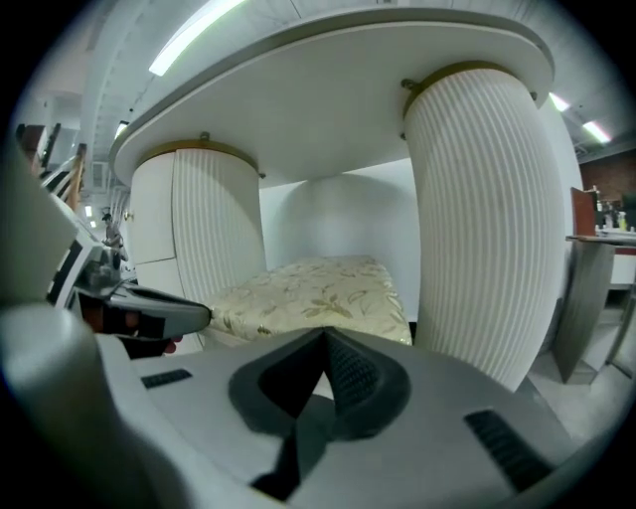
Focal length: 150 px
(1) Tell me which of the point at <378, 187> and the point at <284, 215> sits nearer to the lens. Format: JSON
Solution: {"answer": "point at <378, 187>"}
(2) Between the point at <434, 251> and the point at <284, 215>, what's the distance (cm)? Format: JSON
Solution: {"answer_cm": 60.5}
(3) Give me the difference in range between the point at <402, 209> and the point at <351, 137>, the first being farther. Use cm. Format: JSON
Solution: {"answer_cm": 19.9}
(4) How far apart are the point at <378, 187> and the point at <351, 137> in real space, point to point (cm)? Format: JSON
Solution: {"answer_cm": 25.9}
(5) what is distance between the point at <402, 209> and the point at <407, 156>
Use cm. Format: JSON
Solution: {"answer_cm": 18.9}
(6) Which sits further from the lens, the point at <439, 286> or the point at <407, 156>? Format: JSON
Solution: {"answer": "point at <407, 156>"}
